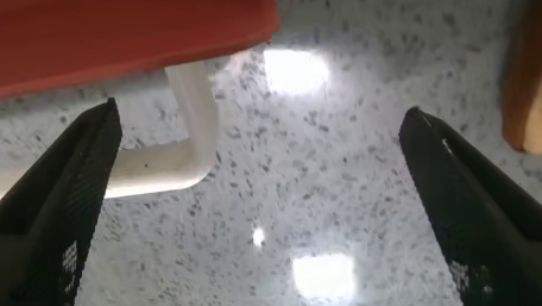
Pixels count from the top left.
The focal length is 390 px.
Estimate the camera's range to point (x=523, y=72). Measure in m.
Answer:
0.130 m
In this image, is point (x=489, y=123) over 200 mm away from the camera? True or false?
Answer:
False
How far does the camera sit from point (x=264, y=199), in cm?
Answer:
18.2 cm
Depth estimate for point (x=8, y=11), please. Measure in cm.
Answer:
12.2 cm
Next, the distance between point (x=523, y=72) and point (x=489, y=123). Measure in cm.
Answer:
3.1 cm
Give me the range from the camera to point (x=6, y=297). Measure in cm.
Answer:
5.9 cm
